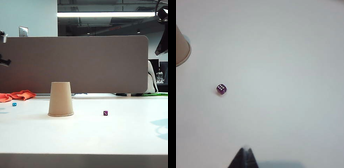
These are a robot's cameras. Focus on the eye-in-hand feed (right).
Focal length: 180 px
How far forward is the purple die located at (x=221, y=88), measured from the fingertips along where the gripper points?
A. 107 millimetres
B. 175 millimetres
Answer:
B. 175 millimetres
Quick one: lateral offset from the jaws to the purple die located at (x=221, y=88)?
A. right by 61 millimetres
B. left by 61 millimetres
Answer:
B. left by 61 millimetres
